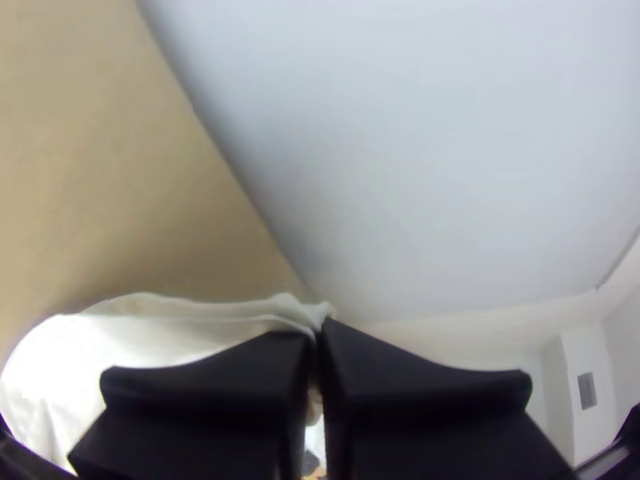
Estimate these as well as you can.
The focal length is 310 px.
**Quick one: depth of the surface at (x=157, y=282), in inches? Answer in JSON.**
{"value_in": 9.9}

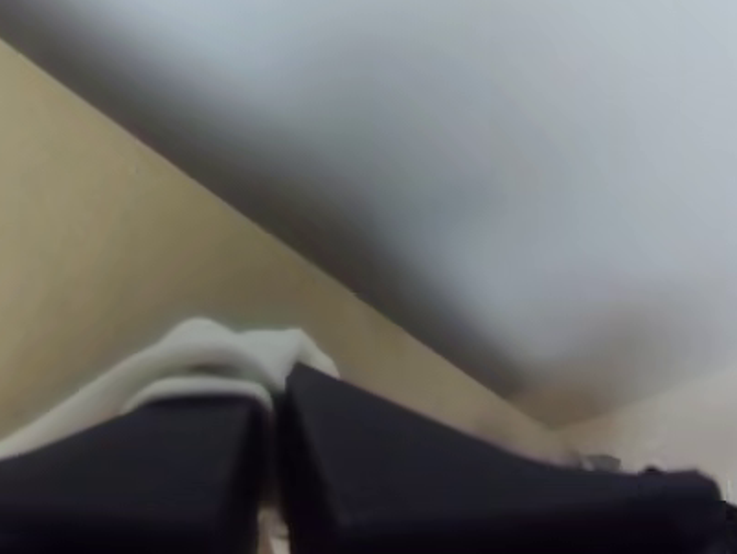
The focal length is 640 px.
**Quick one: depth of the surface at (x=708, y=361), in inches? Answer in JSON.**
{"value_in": 39.7}

